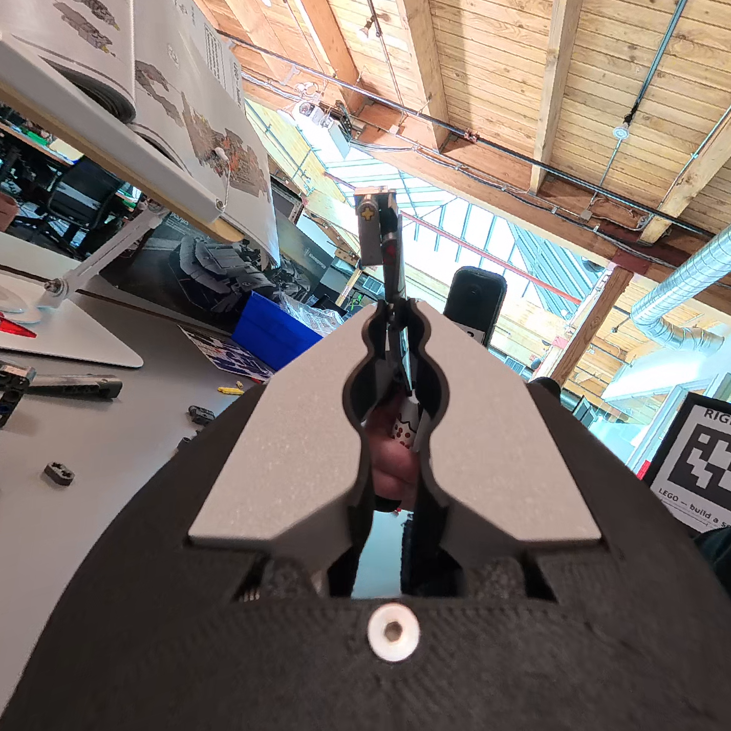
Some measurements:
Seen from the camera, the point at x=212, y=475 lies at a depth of 7.7 cm.
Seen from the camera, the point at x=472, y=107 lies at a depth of 397.6 cm.
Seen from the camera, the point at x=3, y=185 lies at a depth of 416.9 cm.
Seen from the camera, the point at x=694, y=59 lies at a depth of 231.4 cm.
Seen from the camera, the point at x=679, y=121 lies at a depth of 273.9 cm.
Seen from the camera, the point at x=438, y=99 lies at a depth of 404.0 cm.
